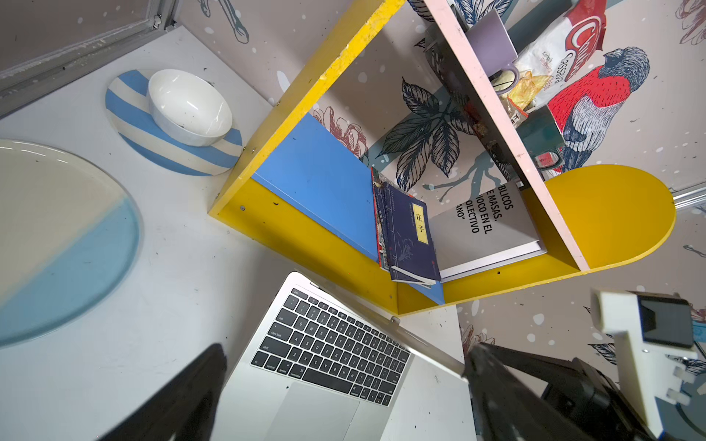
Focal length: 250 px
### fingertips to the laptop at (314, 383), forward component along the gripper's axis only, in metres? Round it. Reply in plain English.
Moving straight along its axis, the tool tip reaches the level of the laptop at (314, 383) after 0.15 metres.

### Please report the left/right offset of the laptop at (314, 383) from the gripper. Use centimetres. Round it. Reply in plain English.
To line the gripper up with the laptop at (314, 383), it needs to move 5 centimetres left.

